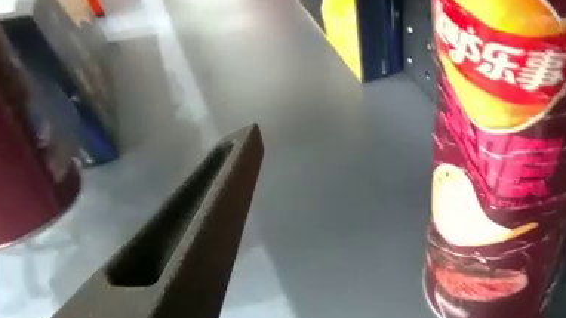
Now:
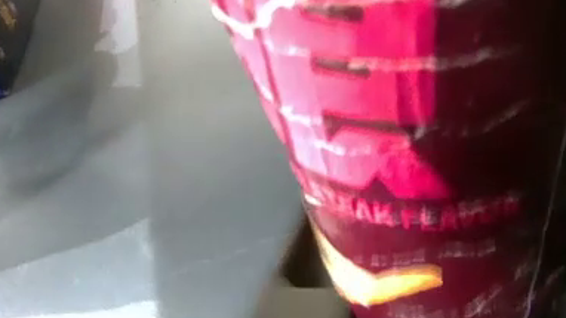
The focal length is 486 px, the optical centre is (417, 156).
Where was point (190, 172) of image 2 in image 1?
[281, 206]
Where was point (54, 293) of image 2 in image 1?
hidden
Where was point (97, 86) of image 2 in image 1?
[188, 146]
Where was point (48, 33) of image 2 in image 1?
[130, 105]
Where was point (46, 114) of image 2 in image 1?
[156, 170]
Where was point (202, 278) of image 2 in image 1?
[311, 274]
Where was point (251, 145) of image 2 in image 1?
[320, 185]
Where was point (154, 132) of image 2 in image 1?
hidden
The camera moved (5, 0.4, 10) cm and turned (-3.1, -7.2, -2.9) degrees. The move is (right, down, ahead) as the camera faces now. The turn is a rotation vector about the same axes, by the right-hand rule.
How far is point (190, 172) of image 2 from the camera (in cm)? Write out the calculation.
Same point in image 1: (281, 206)
Lens distortion: small
Without the rotation = (281, 206) rotated by (3.1, 7.2, 2.9) degrees = (344, 173)
Shift in x = 344 − 190 = 154 px
Pixels from centre = 344 − 417 = -73 px
Depth = (focal length × move right − pixels from centre × move ahead) ÷ shift = (486 × 5 − (-73) × 10) ÷ 154 = (2430 − (-730)) ÷ 154 = 3160 ÷ 154 = 20.5 cm
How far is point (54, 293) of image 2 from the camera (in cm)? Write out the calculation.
Same point in image 1: hidden, so can't triangulate
Depth ≈ 17.2 cm
